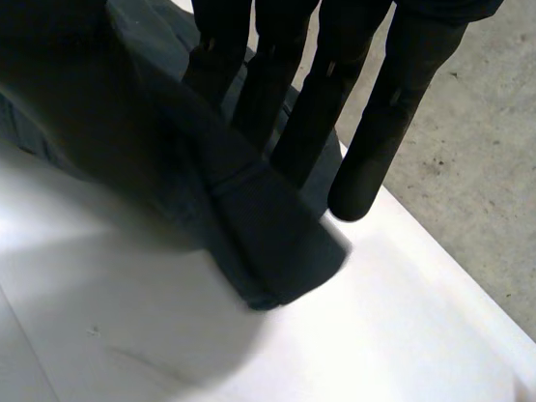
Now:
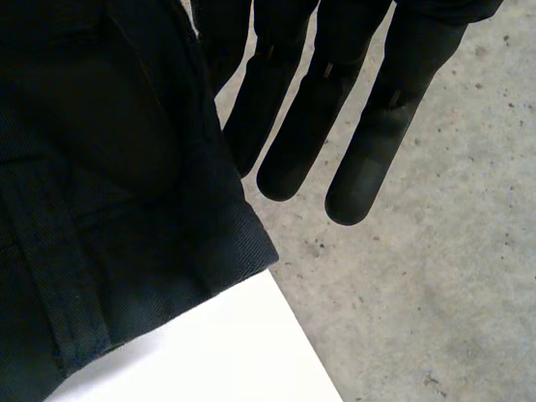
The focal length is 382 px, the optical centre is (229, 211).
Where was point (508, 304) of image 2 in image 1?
out of view
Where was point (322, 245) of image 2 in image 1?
[441, 163]
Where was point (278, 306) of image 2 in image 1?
[410, 223]
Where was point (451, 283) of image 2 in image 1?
out of view
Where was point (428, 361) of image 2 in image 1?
out of view
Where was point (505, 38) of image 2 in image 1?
out of view
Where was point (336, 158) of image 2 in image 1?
[438, 79]
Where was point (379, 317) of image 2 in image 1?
[514, 215]
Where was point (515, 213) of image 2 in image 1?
out of view
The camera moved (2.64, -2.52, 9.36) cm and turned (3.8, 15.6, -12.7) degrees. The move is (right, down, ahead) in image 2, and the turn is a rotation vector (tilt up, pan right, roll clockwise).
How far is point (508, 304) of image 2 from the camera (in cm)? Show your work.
Same point in image 1: out of view, so can't triangulate
Depth ~ 42.0 cm
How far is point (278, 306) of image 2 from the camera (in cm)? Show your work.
Same point in image 1: (410, 223)
Lens distortion: small
With the camera's turn undone = (410, 223) rotated by (-3.8, -15.6, 12.7) degrees = (287, 272)
Disparity in y = 272 - 306 = -34 px
Pixels from centre = 272 - 211 = 61 px
Depth = (focal length * move down - pixels from centre * move ahead) / disparity = (382 * (-2.52) - 61 * 9.36) / (-34) = (-962.64 - 570.96) / (-34) = -1533.6 / (-34) = 45.1 cm
